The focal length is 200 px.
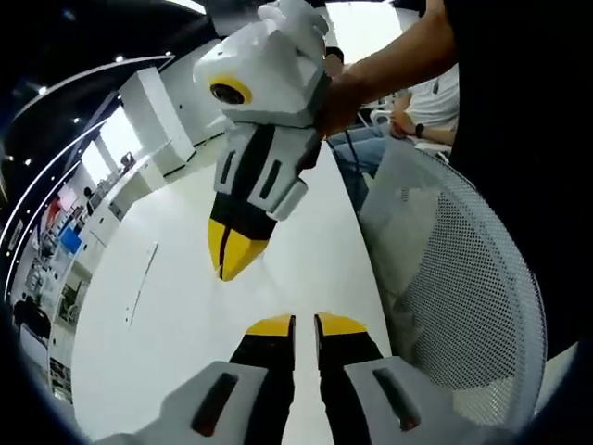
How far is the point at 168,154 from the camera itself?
3.277 m

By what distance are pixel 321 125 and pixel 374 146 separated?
32.95 inches

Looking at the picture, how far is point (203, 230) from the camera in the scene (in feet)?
1.580

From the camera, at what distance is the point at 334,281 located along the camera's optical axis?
0.297 metres

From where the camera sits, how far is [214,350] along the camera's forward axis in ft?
0.824

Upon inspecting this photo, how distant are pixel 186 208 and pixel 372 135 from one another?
1.000m

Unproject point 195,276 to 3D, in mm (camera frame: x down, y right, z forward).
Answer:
(119, -231, 375)

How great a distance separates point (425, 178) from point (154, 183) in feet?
10.568

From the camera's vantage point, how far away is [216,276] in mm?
362

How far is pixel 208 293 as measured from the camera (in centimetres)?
33.7

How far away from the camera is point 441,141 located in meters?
0.657

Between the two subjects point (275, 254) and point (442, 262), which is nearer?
point (442, 262)

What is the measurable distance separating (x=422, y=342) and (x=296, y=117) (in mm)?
294

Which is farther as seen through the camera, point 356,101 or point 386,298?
point 386,298

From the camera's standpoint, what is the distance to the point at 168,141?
3.093 metres

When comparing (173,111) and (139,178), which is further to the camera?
(173,111)

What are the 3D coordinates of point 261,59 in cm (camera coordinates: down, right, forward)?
(-8.1, -2.0, 7.1)
